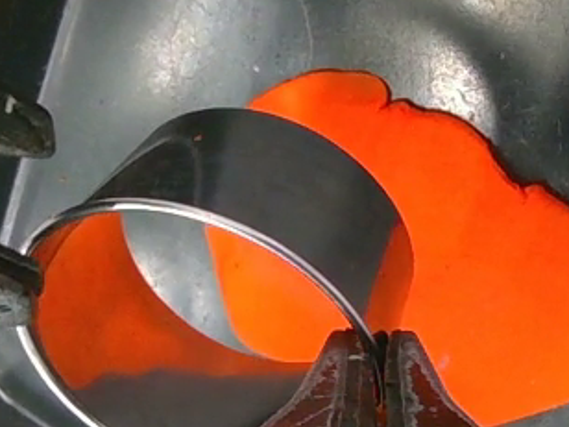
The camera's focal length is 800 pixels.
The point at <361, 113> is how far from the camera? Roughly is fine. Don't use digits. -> Eight inches
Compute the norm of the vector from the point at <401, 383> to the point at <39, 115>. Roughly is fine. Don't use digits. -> Three inches
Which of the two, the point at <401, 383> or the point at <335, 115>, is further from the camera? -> The point at <335, 115>
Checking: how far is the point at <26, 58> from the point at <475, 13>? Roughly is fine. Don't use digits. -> Five inches
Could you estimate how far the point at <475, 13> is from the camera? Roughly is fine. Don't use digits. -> Seven inches
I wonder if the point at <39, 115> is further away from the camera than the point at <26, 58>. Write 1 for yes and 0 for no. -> 0
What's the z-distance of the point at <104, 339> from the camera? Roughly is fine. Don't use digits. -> Seven inches
